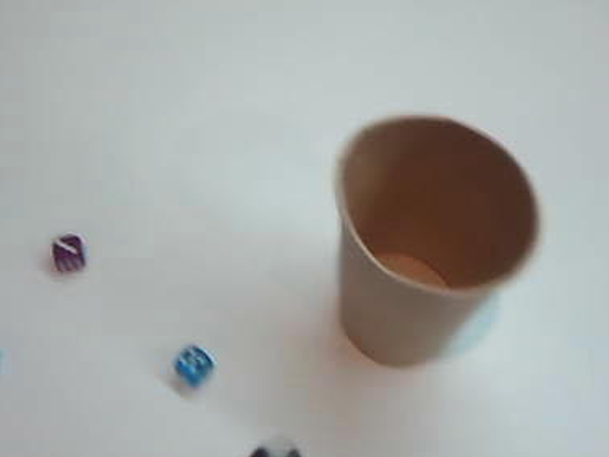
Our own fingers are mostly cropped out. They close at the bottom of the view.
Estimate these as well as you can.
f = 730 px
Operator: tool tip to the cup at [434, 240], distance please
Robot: 239 mm
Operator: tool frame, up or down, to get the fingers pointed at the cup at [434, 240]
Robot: down
